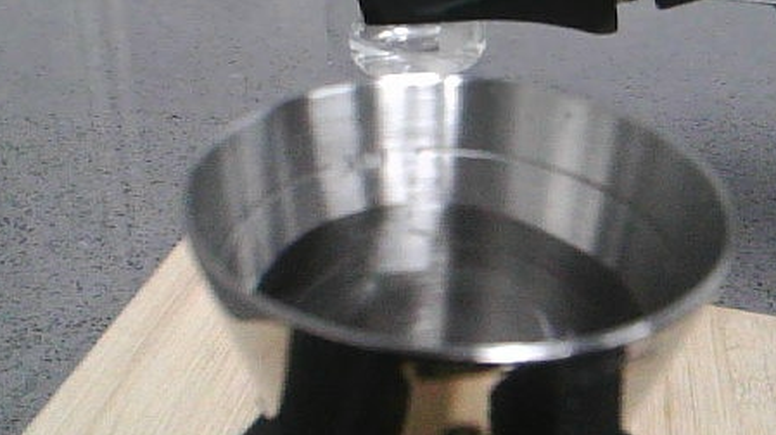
planar gripper move to the steel jigger at (462, 306) ... 0 inches right, 1 inch up.
